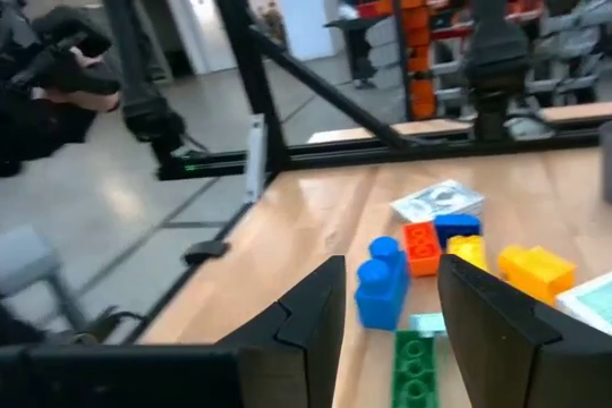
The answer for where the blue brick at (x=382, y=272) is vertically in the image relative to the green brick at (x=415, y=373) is up.
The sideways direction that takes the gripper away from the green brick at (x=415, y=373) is left.
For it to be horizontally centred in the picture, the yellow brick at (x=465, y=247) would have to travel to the left.
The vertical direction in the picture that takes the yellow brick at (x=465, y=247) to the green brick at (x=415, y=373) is down.
